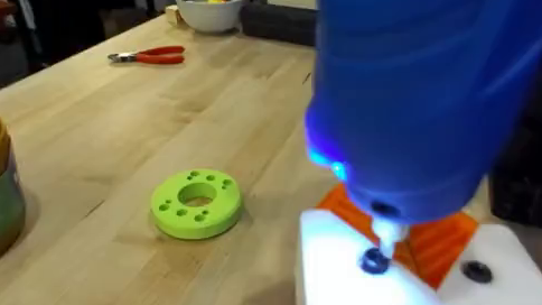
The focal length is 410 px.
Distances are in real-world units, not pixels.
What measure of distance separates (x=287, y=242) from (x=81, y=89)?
0.443 metres

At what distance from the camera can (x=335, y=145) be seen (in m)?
0.105

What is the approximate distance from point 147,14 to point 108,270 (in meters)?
2.524

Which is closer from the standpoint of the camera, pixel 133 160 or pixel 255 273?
pixel 255 273

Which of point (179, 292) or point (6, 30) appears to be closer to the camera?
point (179, 292)

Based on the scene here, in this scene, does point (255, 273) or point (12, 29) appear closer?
point (255, 273)

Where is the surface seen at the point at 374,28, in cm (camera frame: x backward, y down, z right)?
(-8.6, -2.6, 2.2)

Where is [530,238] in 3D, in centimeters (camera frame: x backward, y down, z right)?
(-38.9, 8.3, 25.3)

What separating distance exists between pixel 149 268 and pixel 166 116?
270 mm

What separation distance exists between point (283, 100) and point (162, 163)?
0.221 metres

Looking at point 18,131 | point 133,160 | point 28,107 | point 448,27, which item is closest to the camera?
point 448,27

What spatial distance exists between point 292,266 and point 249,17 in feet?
1.986

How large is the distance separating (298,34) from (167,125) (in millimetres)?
371

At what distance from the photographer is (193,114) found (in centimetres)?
57.7

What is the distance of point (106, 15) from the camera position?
93.06 inches

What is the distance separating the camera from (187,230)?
14.54 inches

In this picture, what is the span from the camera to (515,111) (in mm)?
96

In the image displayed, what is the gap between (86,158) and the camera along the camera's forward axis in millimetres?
486

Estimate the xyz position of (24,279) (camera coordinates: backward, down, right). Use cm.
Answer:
(-34.3, 10.6, -20.5)

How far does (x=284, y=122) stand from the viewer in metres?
0.562

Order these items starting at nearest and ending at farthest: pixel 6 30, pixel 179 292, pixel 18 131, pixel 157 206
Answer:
pixel 179 292 < pixel 157 206 < pixel 18 131 < pixel 6 30

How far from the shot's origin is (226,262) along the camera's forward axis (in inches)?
14.12

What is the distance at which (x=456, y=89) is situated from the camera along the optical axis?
85 mm
